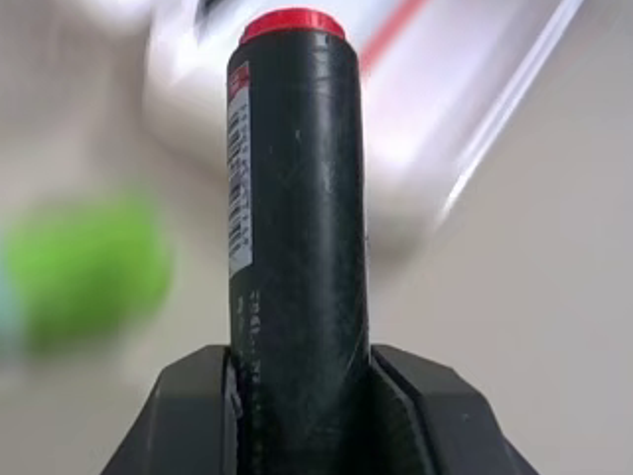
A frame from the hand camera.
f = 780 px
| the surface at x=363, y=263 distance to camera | 97 millimeters. |
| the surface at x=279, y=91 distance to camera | 100 millimeters. |
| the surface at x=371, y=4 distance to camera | 220 millimeters. |
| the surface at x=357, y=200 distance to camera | 100 millimeters. |
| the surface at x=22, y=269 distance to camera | 157 millimeters. |
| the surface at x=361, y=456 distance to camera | 84 millimeters. |
